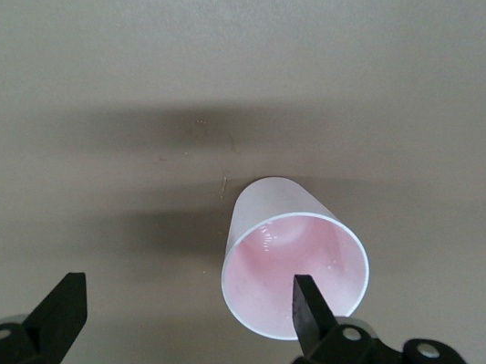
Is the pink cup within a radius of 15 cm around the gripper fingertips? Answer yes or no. Yes.
